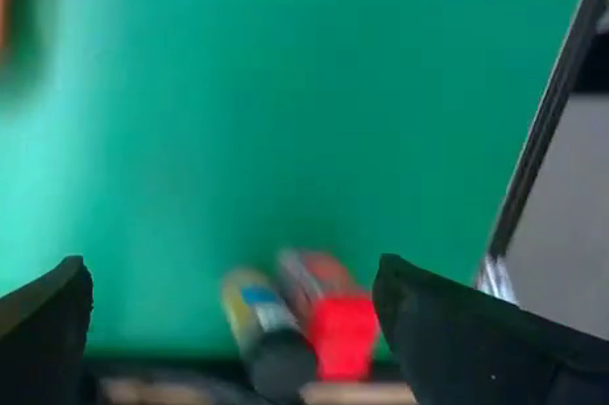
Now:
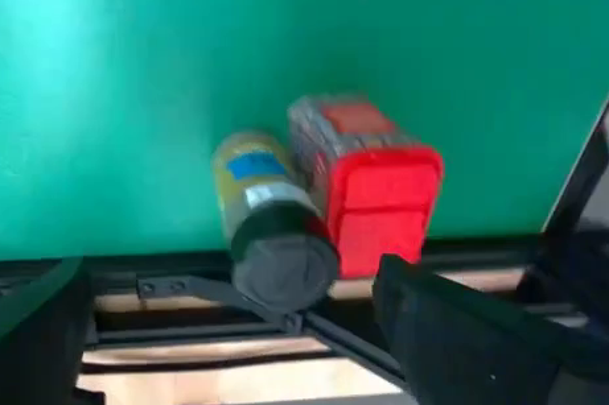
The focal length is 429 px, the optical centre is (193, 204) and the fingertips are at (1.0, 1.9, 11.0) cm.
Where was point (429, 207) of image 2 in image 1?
[375, 336]
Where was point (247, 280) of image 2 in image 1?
[259, 376]
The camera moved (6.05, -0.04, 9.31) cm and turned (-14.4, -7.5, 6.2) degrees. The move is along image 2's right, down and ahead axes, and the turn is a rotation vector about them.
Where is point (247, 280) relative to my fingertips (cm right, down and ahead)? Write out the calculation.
Match in image 1: (259, 376)
Lens distortion: small
Without the rotation = (259, 376) rotated by (14.4, 7.5, -6.2) degrees = (324, 253)
Disparity in x = 324 - 247 = 77 px
Pixels from centre = 324 - 193 = 131 px
Depth = (focal length * move right - pixels from centre * move ahead) / disparity = (429 * 6.05 - 131 * 9.31) / 77 = (2595.45 - 1219.61) / 77 = 1375.84 / 77 = 17.9 cm
Right of the camera = (x - centre x) * depth / focal length = (247 - 193) * 17.9 / 429 = 2.3 cm
Down from the camera = (y - centre y) * depth / focal length = (280 - 204) * 17.9 / 429 = 3.2 cm
From the fingertips = (right, down, depth) - fingertips = (2.3, 3.2, 17.9) - (1.0, 1.9, 11.0) = (1.3, 1.3, 6.9) cm
Between the fingers? no
